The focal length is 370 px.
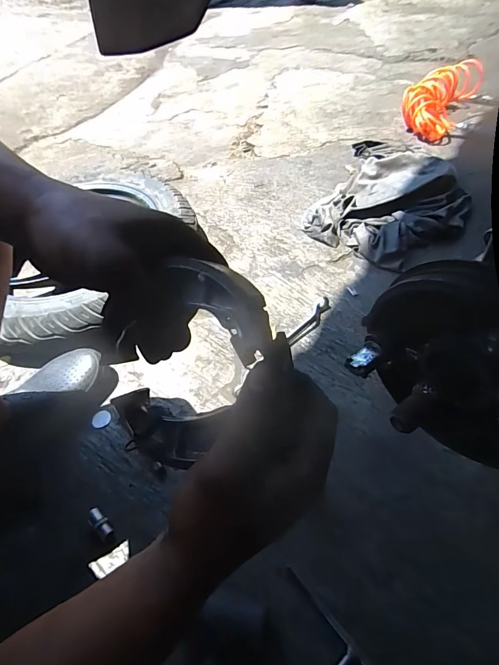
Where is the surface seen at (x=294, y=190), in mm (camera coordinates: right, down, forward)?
(113, -358, 943)

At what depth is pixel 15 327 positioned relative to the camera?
60.3 cm

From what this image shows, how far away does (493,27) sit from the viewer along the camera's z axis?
1.624 m

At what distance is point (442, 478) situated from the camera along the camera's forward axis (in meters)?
0.485

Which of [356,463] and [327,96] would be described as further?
[327,96]

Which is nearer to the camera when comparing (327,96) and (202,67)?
(327,96)

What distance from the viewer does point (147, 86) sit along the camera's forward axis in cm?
155.2

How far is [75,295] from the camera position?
2.074 ft

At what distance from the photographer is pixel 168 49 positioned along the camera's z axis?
1811 millimetres

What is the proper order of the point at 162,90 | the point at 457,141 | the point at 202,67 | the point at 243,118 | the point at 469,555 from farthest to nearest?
the point at 202,67 > the point at 162,90 > the point at 243,118 > the point at 457,141 > the point at 469,555

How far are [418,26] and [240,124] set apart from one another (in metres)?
1.119

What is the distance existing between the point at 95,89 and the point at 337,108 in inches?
38.59

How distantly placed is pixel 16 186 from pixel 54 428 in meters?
0.430

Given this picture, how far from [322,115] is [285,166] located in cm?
34.8

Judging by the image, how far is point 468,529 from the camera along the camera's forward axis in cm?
45.4

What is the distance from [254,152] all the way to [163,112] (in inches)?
20.72

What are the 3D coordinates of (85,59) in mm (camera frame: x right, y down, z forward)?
(-739, -1232, 1689)

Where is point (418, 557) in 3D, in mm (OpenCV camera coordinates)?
(199, 264, 439)

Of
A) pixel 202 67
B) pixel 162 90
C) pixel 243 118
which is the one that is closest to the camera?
pixel 243 118

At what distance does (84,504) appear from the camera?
0.499m

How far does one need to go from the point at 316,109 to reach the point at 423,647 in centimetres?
137.2

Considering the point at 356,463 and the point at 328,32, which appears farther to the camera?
the point at 328,32

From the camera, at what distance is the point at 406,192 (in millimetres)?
797
